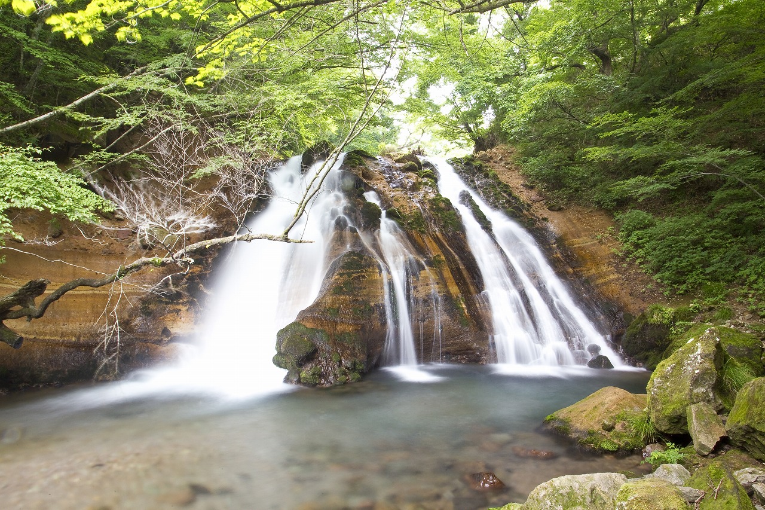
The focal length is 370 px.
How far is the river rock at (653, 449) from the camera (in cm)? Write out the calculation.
Opposite edges: (642, 454), (663, 446)
Physical span ≈ 26.7 cm
Span in the image = sqrt((663 - 642)^2 + (454 - 446)^2) = 22 px
Distance from the camera = focal length * physical span / span in the image = 370 * 26.7 / 22 = 449.0 cm
